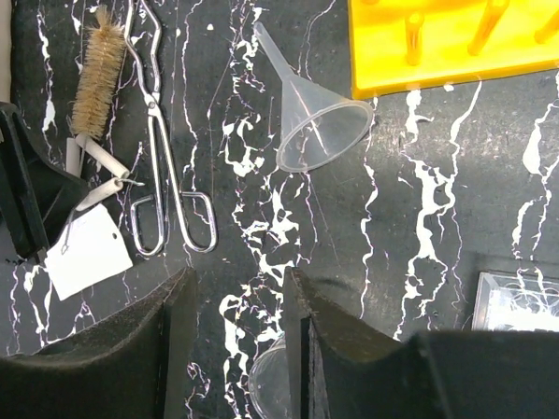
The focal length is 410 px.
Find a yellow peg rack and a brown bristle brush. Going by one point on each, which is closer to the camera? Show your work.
Yellow peg rack: pixel (443, 46), depth ~ 22.9 cm
Brown bristle brush: pixel (105, 41), depth ~ 30.2 cm
Compare the depths: 22.9 < 30.2
Closer to the camera: yellow peg rack
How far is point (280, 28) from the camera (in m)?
0.274
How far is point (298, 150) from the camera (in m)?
0.258
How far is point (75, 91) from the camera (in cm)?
34.2
